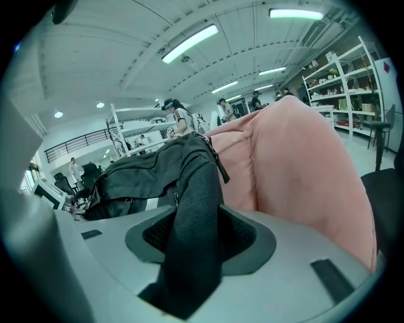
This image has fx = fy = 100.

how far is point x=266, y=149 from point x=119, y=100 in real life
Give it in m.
4.06 m
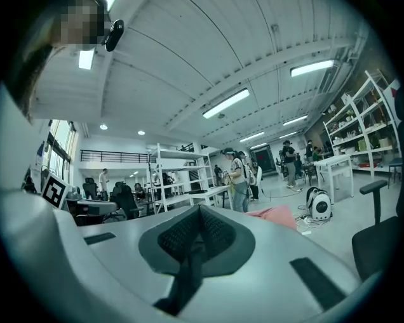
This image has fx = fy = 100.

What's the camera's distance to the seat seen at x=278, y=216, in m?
0.30 m
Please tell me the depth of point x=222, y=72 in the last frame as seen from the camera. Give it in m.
1.44 m
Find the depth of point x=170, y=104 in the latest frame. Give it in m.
2.11 m
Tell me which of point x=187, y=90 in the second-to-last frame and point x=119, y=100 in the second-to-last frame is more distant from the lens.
point x=187, y=90 in the second-to-last frame
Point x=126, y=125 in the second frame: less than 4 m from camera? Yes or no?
yes
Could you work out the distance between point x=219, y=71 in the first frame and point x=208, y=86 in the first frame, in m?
1.13 m
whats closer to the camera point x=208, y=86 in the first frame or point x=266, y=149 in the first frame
point x=266, y=149 in the first frame
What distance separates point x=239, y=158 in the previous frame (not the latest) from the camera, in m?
0.17 m
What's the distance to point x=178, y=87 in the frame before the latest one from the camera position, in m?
3.13 m
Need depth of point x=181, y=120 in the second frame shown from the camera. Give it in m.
2.55 m
